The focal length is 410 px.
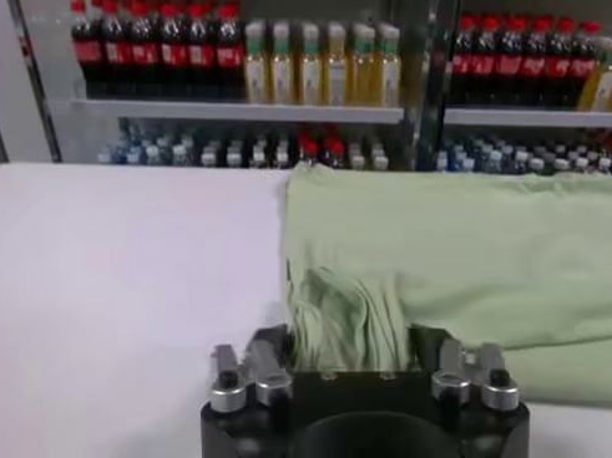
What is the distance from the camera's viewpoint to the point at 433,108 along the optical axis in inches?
41.06

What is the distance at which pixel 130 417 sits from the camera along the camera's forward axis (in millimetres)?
194

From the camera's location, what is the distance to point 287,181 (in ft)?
1.456

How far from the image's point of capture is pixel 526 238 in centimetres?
35.4

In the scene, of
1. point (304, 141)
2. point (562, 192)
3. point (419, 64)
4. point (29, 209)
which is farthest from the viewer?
point (304, 141)

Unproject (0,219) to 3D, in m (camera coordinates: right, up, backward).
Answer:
(-0.258, 0.008, -0.358)

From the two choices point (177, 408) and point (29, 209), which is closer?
point (177, 408)

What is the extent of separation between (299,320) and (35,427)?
0.140 meters

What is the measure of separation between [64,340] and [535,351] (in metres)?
0.273

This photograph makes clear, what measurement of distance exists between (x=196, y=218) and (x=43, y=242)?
117mm

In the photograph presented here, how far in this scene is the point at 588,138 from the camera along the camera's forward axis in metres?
1.355

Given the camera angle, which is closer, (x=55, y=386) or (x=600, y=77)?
(x=55, y=386)

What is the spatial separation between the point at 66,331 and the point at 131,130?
50.37 inches

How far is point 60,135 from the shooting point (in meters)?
1.115

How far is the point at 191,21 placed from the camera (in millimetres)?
1065

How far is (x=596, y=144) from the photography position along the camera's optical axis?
1313 millimetres

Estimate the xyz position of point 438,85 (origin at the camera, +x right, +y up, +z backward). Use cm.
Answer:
(33.1, 35.9, -101.6)

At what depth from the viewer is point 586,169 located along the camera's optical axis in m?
1.236

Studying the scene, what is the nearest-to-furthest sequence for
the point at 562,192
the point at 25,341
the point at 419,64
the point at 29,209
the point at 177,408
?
the point at 177,408 → the point at 25,341 → the point at 29,209 → the point at 562,192 → the point at 419,64

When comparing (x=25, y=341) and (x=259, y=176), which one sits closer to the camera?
(x=25, y=341)

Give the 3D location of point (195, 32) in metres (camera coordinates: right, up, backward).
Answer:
(-0.281, 0.498, -1.063)

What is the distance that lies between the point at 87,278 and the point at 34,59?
95.0 centimetres

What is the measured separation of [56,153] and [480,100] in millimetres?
1154
